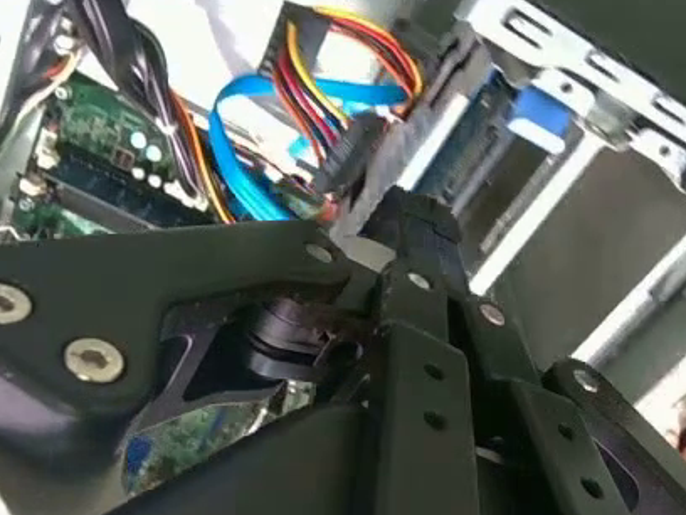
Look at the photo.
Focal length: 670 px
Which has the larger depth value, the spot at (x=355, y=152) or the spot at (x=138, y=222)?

The spot at (x=138, y=222)

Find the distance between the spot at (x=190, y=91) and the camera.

0.354m

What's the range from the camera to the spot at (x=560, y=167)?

0.197m

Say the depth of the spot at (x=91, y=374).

0.069m

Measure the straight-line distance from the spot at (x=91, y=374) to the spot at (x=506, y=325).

0.081m

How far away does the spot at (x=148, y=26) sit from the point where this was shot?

0.337m

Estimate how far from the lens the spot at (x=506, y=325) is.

0.126m

